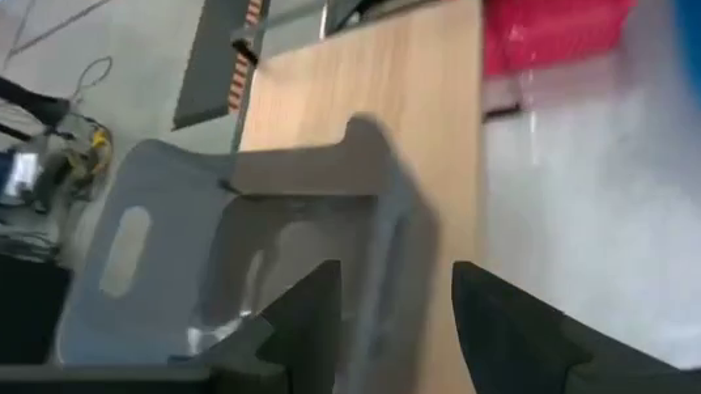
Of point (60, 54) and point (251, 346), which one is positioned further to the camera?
point (60, 54)

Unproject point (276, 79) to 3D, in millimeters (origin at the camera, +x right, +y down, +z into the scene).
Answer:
(-61, -97, 352)

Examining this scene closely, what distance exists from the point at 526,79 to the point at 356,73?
0.610ft

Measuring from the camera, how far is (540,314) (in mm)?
73

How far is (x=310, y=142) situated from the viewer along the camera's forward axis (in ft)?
1.01

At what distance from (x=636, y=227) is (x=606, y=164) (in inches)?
2.19

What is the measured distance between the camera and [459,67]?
26.5 cm

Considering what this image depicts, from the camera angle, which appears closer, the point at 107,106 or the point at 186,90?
the point at 186,90

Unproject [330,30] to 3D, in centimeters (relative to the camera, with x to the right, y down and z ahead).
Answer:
(-2.6, -21.2, 54.5)

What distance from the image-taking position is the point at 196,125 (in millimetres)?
2207

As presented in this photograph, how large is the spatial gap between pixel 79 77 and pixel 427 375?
3808 mm

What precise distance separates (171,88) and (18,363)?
1559mm

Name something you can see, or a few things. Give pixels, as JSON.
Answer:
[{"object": "grey basket", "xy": [238, 266]}]

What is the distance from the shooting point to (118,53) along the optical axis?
302.8cm

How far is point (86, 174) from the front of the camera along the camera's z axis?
2.64m

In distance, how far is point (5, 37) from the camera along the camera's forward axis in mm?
4094

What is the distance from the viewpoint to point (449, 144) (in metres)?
0.25

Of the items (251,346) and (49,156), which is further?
(49,156)
